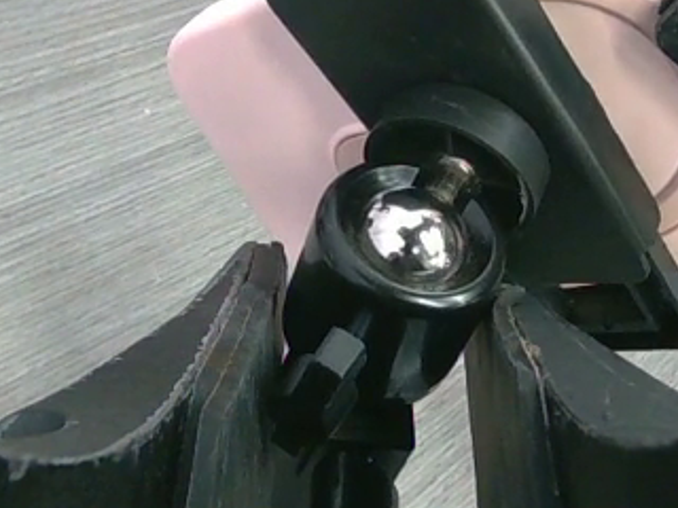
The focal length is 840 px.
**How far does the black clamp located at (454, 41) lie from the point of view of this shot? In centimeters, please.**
That's 11.7cm.

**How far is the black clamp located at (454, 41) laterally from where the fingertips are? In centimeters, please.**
Maybe 1.2cm right.

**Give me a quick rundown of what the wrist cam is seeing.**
Two dark, worn gripper fingers are on either side of a glossy black ball-joint mount with a knob on its side. A flat black plate is attached at the top, with a pink object behind it. Everything is over a grey, streaky surface.

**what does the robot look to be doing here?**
Gripping a black ball-joint mount

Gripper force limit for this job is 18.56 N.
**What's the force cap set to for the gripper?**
18.56 N

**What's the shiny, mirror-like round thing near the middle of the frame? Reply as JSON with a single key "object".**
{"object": "metal ball of a ball joint"}

